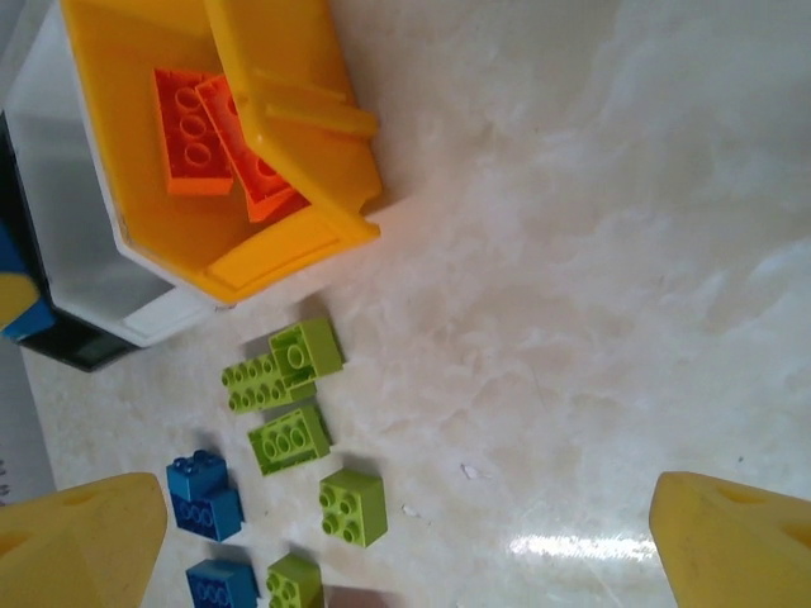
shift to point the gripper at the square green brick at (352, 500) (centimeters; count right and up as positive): (-2.8, -13.4)
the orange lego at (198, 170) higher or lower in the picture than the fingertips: higher
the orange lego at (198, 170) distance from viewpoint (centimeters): 25.7
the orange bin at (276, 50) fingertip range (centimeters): 18.7
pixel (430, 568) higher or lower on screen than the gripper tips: lower
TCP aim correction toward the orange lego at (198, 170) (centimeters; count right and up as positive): (-10.7, +2.6)
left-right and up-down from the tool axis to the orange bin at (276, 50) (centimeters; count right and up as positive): (-5.3, +8.0)
